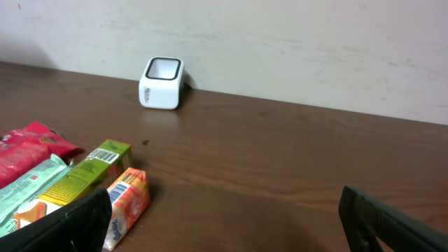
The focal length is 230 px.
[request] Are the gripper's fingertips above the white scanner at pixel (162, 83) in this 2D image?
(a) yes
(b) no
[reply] (b)
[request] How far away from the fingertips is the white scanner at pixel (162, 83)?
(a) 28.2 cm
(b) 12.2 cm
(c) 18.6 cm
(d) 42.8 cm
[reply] (d)
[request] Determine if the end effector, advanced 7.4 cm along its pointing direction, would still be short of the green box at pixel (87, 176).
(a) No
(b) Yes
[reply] (b)
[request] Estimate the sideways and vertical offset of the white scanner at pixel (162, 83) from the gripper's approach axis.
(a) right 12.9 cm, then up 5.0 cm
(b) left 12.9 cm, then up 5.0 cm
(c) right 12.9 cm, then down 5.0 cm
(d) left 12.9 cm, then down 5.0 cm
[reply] (d)
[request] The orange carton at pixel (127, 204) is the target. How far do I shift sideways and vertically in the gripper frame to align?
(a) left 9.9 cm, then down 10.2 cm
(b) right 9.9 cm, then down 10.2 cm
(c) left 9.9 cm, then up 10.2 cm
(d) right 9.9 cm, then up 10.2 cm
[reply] (a)
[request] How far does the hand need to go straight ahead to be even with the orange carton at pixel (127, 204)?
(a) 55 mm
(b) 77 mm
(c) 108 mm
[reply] (c)
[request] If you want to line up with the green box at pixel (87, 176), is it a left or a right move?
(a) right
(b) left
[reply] (b)
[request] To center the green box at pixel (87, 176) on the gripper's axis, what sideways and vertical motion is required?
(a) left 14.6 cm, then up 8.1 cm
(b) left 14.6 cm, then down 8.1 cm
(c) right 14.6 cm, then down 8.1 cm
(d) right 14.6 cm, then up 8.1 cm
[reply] (b)
